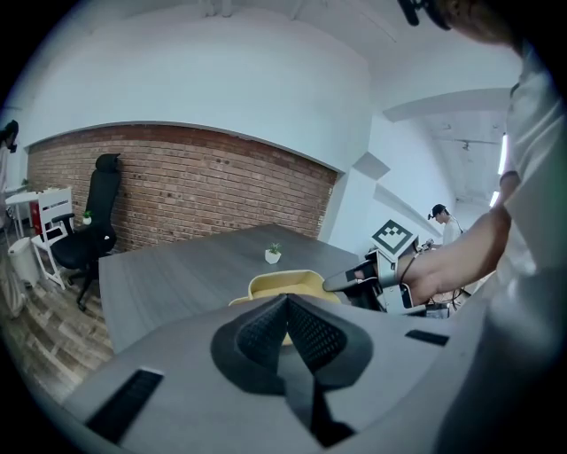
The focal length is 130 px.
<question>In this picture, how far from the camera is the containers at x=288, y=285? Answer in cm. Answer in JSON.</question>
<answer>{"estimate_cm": 26.4}</answer>
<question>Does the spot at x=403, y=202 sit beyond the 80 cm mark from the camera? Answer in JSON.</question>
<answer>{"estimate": true}</answer>
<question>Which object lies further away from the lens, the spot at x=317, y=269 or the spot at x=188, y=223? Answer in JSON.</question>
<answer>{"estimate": "spot at x=188, y=223"}</answer>
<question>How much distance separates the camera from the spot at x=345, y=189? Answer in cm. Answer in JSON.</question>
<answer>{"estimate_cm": 117.7}</answer>
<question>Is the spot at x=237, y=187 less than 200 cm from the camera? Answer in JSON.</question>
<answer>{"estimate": true}</answer>
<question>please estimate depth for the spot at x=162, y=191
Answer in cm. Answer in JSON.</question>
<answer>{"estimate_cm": 90.2}</answer>
